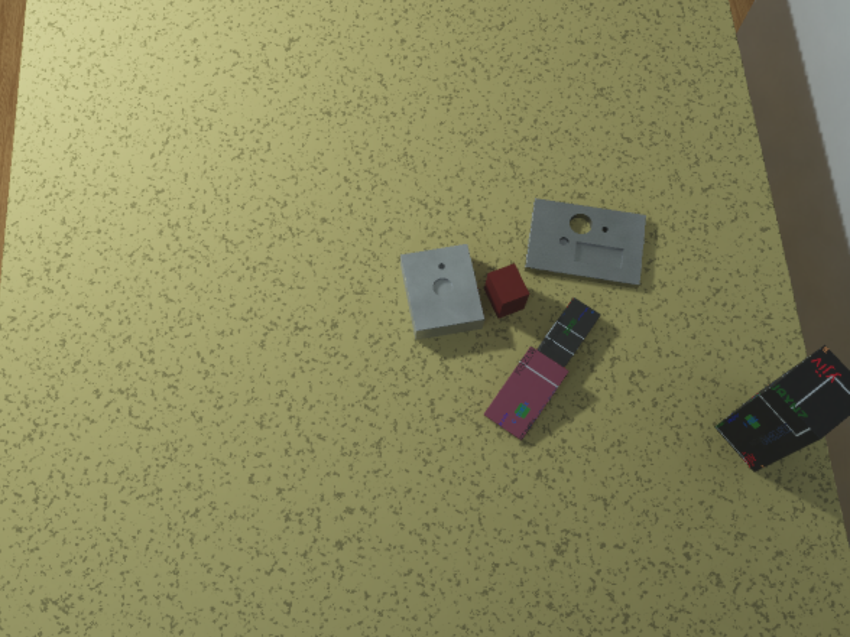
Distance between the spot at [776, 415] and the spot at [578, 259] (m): 0.330 meters
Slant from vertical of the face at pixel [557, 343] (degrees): 90 degrees
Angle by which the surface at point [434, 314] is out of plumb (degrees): 90 degrees
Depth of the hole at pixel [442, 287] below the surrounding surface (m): 0.006 meters
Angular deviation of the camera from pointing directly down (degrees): 21 degrees
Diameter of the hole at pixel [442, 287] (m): 0.026 meters
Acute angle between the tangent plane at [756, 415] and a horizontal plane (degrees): 90 degrees
